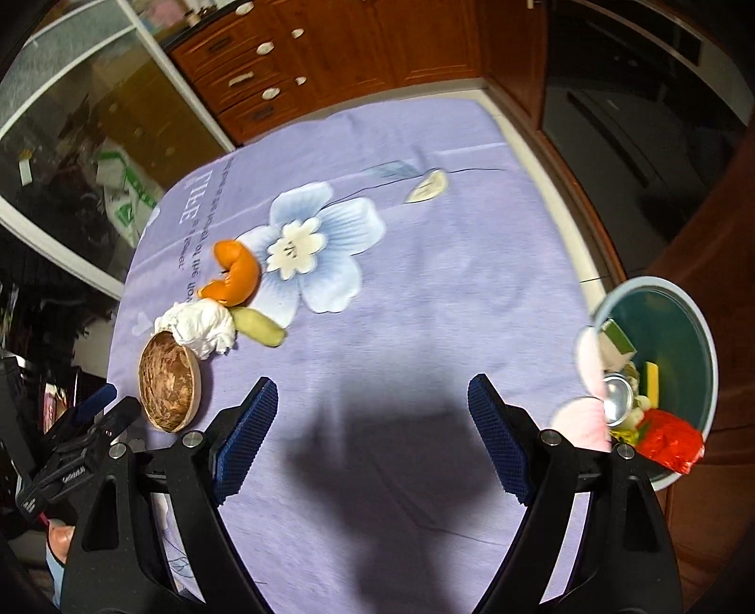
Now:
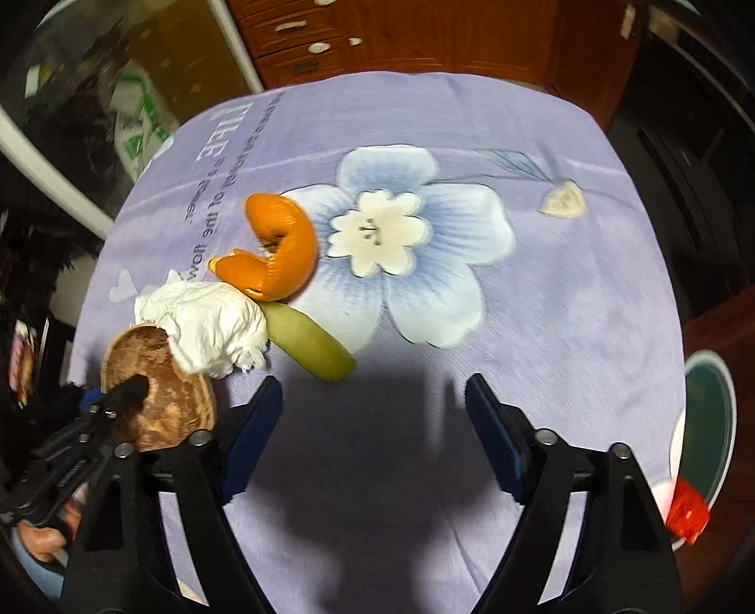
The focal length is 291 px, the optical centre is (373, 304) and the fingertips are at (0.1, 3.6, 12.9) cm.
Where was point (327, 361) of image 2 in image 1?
[270, 334]
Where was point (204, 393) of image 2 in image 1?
[195, 373]
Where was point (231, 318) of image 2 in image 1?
[208, 315]
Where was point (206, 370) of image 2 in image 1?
[196, 350]
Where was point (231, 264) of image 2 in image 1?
[209, 289]
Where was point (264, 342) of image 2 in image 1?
[231, 331]
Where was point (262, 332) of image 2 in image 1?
[230, 325]
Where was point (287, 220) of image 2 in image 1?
[234, 254]
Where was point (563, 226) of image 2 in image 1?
[425, 207]
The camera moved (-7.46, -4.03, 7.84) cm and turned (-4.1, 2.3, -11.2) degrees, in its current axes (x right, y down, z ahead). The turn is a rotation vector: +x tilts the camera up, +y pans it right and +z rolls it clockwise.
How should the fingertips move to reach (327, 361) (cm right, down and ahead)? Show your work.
Match in image 1: (270, 334)
Lens distortion: too large to triangulate
Estimated depth ≈ 15.0 cm
Right of the camera = (x - centre x) · depth / focal length = (327 - 373) · 15.0 / 291 = -2.4 cm
Down from the camera = (y - centre y) · depth / focal length = (361 - 304) · 15.0 / 291 = 2.9 cm
From the fingertips = (right, down, depth) - fingertips = (-2.4, 2.9, 15.0) - (0.1, 3.6, 12.9) = (-2.5, -0.7, 2.1) cm
Between the fingers? no
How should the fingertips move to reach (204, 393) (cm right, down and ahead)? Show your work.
Match in image 1: (195, 373)
Lens distortion: too large to triangulate
Estimated depth ≈ 13.9 cm
Right of the camera ≈ -9.6 cm
Down from the camera ≈ 5.0 cm
From the fingertips = (right, down, depth) - fingertips = (-9.6, 5.0, 13.9) - (0.1, 3.6, 12.9) = (-9.7, 1.4, 1.0) cm
Between the fingers? no
